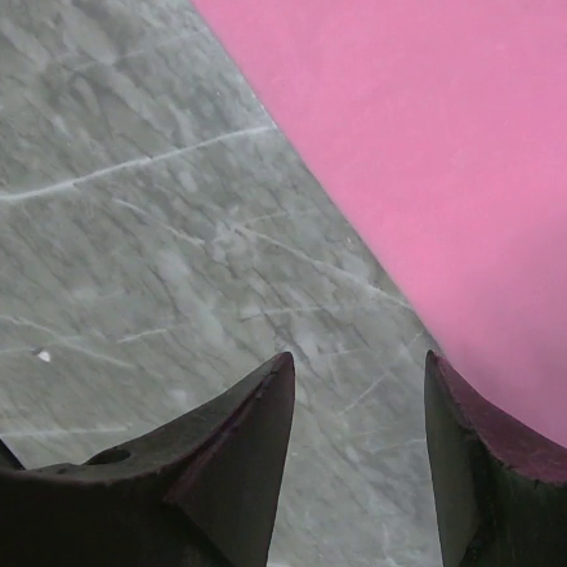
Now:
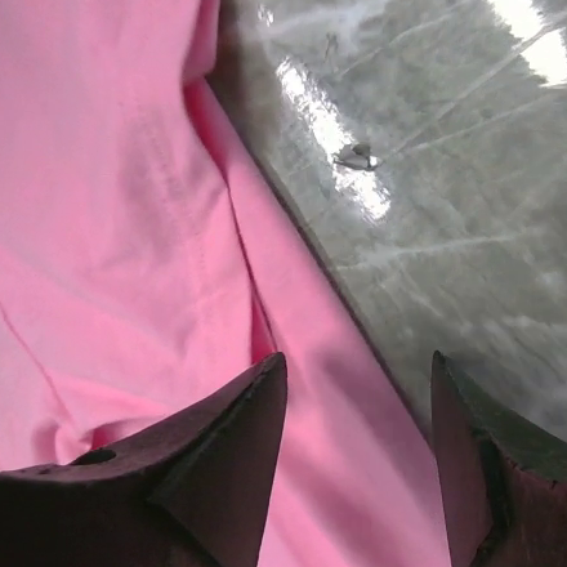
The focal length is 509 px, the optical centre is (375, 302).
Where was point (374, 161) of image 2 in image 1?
out of view
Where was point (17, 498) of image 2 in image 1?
on the gripper
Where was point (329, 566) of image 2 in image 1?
out of view
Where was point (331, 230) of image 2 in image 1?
out of view
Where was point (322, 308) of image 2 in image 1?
out of view
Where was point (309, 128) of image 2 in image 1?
out of view
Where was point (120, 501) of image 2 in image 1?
on the gripper
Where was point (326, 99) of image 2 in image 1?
out of view
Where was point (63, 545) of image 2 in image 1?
on the gripper
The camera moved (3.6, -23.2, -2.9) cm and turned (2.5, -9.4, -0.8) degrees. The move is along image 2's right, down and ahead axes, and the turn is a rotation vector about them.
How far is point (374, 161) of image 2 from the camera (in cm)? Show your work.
In image 1: out of view, so can't triangulate
Depth by eye: about 14.6 cm
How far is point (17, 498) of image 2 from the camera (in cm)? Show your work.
In image 1: it moves with the camera, so can't triangulate
Depth by eye: about 4.3 cm
